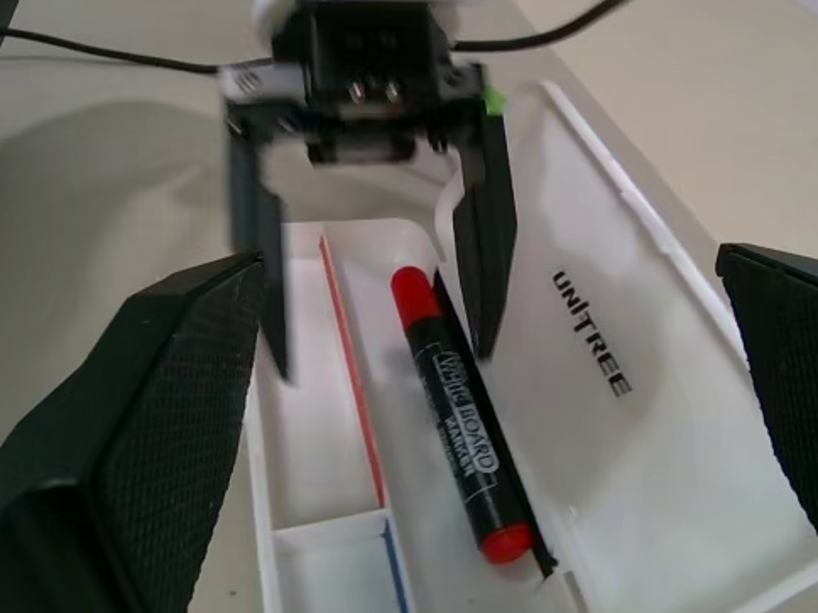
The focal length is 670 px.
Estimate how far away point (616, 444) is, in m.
0.214
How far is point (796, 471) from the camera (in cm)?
8.0
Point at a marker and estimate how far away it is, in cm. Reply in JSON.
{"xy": [496, 515], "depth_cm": 21.8}
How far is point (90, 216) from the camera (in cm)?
30.9
